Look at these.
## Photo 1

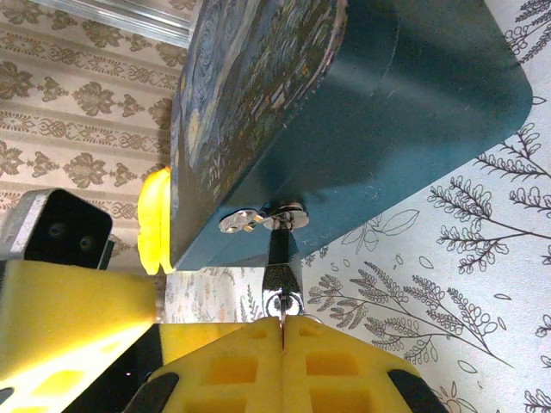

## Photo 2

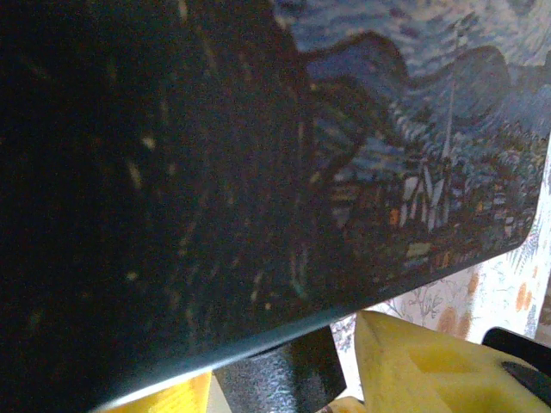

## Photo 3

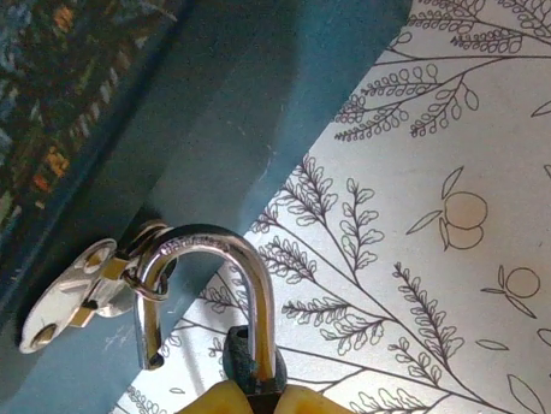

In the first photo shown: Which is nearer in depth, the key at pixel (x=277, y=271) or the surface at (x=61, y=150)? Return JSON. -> {"estimate": "key at pixel (x=277, y=271)"}
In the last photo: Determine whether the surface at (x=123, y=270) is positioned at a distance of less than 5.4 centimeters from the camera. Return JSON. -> {"estimate": false}
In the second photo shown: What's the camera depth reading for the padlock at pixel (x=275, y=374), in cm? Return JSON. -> {"estimate_cm": 7.4}
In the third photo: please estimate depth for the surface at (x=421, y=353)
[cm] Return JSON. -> {"estimate_cm": 11.3}
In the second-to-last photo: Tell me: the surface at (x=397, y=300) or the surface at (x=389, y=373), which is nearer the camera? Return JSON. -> {"estimate": "surface at (x=389, y=373)"}
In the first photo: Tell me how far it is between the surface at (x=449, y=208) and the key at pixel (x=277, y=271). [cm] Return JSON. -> {"estimate_cm": 6.8}
